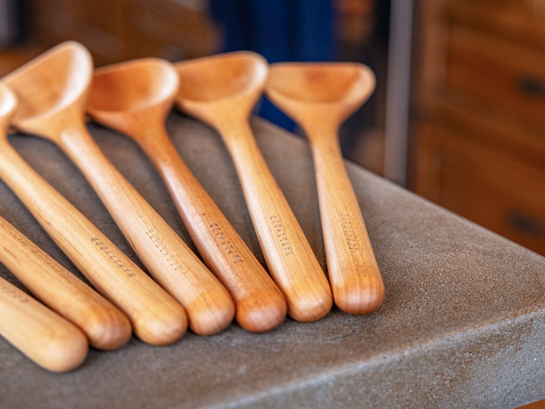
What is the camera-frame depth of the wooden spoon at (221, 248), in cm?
61.7
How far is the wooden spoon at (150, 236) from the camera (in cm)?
60.6
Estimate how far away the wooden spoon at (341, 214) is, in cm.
64.3
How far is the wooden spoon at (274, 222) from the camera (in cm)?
62.5
